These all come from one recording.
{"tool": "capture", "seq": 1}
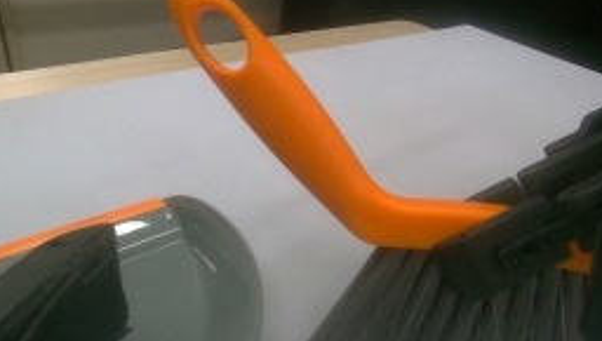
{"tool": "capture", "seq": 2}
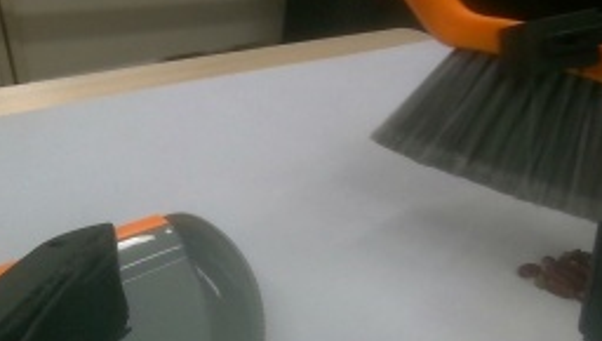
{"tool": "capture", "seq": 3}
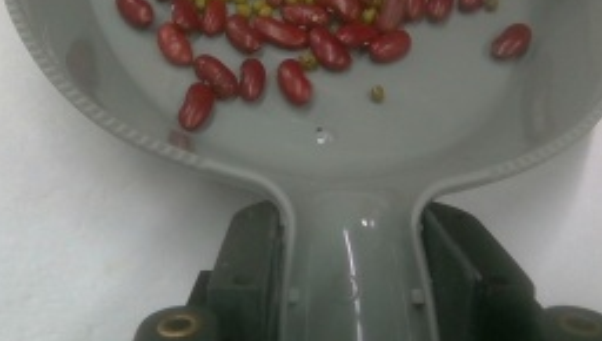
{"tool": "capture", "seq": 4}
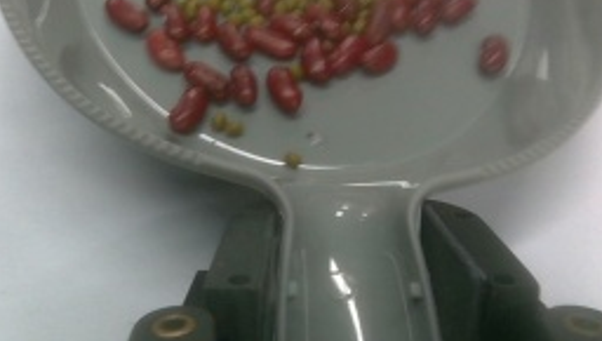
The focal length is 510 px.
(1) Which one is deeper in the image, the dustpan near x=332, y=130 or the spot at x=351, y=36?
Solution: The spot at x=351, y=36
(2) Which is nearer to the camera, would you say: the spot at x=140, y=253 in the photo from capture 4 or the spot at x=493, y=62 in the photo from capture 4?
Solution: The spot at x=140, y=253 in the photo from capture 4
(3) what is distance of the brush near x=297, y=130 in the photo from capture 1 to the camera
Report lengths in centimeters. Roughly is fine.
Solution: 17 cm
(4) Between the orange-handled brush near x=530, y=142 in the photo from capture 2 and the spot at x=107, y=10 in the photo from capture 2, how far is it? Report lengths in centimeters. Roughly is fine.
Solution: 143 cm
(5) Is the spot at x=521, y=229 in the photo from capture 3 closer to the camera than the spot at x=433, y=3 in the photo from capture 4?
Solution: Yes
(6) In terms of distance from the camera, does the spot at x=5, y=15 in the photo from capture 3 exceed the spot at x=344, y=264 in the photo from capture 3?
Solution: Yes
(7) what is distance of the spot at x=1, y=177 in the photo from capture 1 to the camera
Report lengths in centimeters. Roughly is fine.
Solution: 28 cm
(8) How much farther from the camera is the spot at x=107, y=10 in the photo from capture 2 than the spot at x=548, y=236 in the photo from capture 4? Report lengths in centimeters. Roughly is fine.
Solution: 130 cm
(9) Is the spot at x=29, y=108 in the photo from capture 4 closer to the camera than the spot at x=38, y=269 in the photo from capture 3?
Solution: No
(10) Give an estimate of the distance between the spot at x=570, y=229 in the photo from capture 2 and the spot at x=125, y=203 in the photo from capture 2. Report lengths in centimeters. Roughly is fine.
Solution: 27 cm
